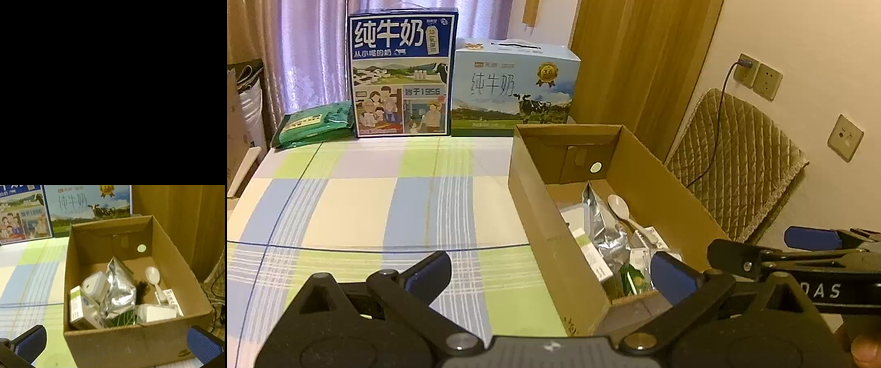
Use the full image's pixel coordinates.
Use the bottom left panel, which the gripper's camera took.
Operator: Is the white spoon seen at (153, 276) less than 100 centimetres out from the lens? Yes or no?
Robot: yes
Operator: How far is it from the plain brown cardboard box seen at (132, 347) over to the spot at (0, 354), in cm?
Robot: roughly 25.2 centimetres
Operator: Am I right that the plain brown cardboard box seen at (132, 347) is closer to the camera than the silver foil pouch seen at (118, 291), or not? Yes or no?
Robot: yes
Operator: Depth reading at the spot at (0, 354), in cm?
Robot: roughly 7.3 centimetres
